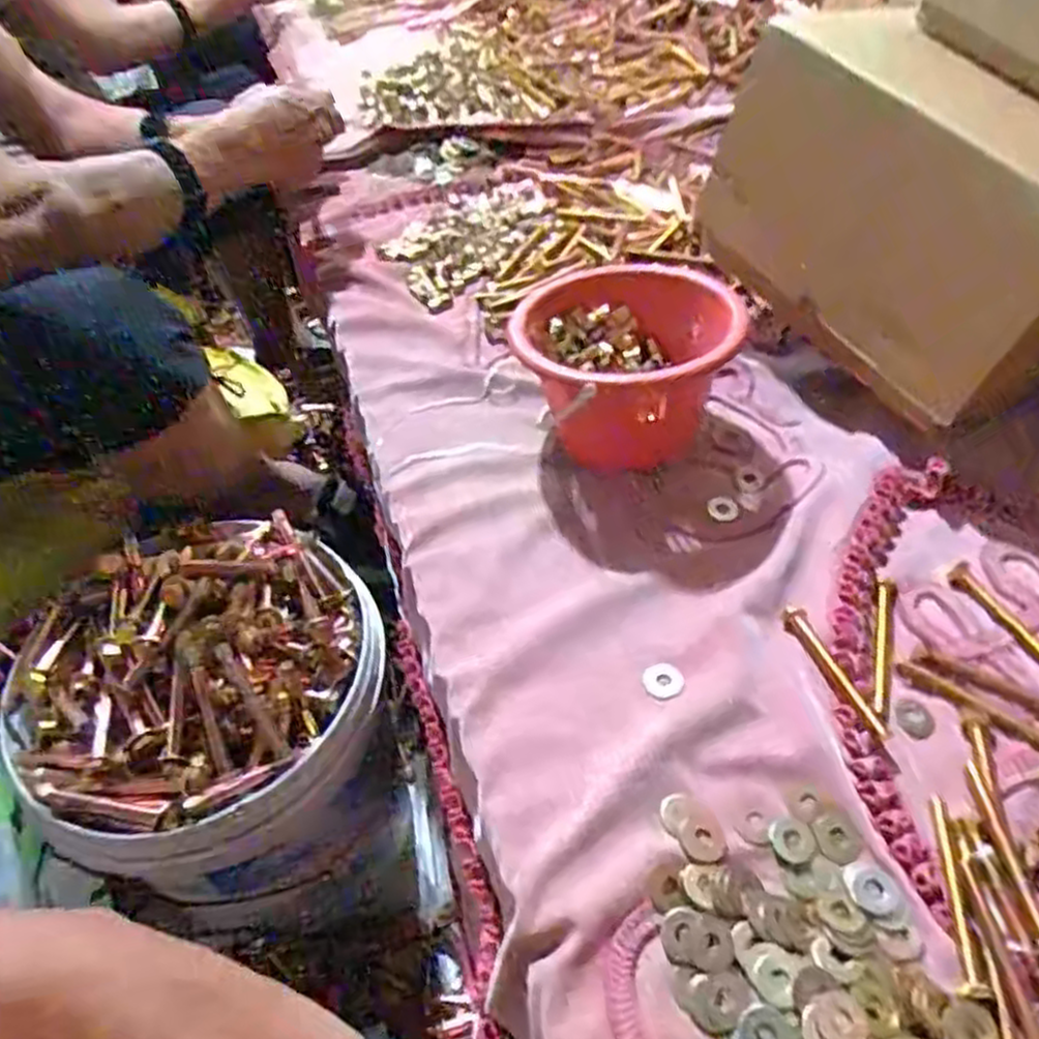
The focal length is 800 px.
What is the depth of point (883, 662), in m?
0.525
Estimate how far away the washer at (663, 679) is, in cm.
52.2
